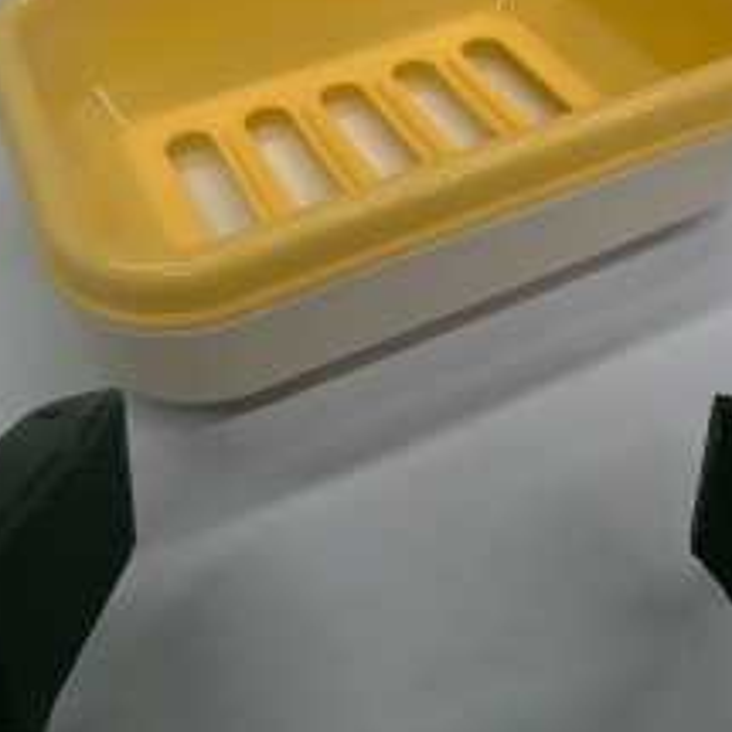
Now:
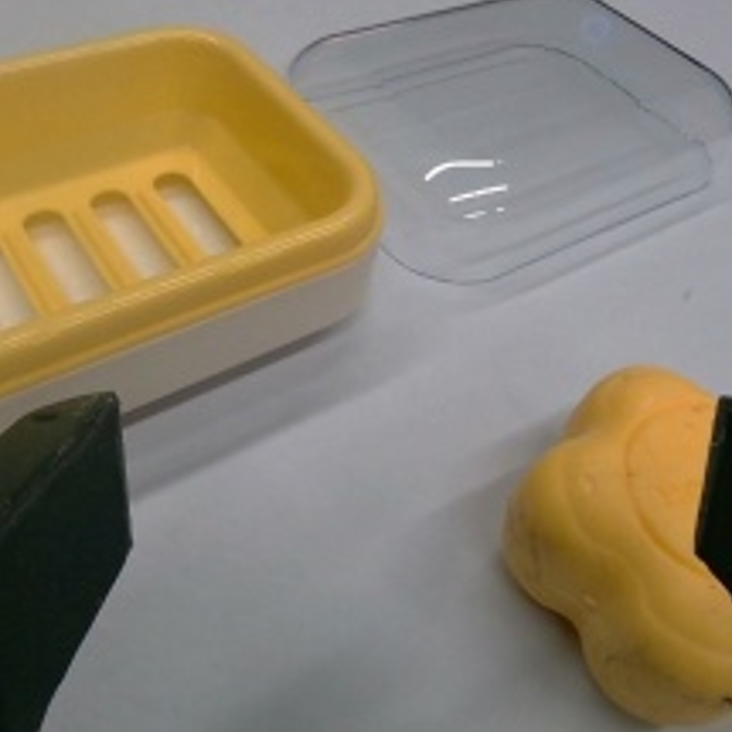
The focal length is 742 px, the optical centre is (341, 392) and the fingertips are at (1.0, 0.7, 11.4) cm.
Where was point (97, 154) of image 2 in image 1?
[397, 18]
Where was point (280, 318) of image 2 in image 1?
[643, 199]
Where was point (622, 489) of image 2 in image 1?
out of view
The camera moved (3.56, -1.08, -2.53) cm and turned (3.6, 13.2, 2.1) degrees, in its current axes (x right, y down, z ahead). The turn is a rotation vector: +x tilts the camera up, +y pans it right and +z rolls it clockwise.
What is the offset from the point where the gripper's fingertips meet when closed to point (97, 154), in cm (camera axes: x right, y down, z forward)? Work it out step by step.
Same point in image 1: (397, 18)
Lens distortion: small
Without the rotation = (397, 18) rotated by (-3.6, -13.2, -2.1) degrees = (213, 72)
Parallax in x = 213 - 97 = 116 px
Pixels from centre = 213 - 341 = -128 px
Depth = (focal length * move right - pixels from centre * move ahead) / parallax = (742 * 3.56 - (-128) * (-2.53)) / 116 = (2641.52 - 323.84) / 116 = 2317.68 / 116 = 20.0 cm
Right of the camera = (x - centre x) * depth / focal length = (97 - 341) * 20.0 / 742 = -6.6 cm
Down from the camera = (y - centre y) * depth / focal length = (154 - 392) * 20.0 / 742 = -6.4 cm
Offset = (right, down, depth) - fingertips = (-6.6, -6.4, 20.0) - (1.0, 0.7, 11.4) = (-7.6, -7.1, 8.6) cm
Would the fingertips close on that exact spot? no
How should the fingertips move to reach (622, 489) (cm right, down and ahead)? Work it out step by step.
Same point in image 1: out of view, so can't triangulate
Depth by eye ~ 12.4 cm
Right of the camera = (x - centre x) * depth / focal length = (622 - 341) * 12.4 / 742 = 4.7 cm
Down from the camera = (y - centre y) * depth / focal length = (489 - 392) * 12.4 / 742 = 1.6 cm
Offset = (right, down, depth) - fingertips = (4.7, 1.6, 12.4) - (1.0, 0.7, 11.4) = (3.7, 0.9, 1.0) cm
Would the fingertips close on that exact spot? maybe
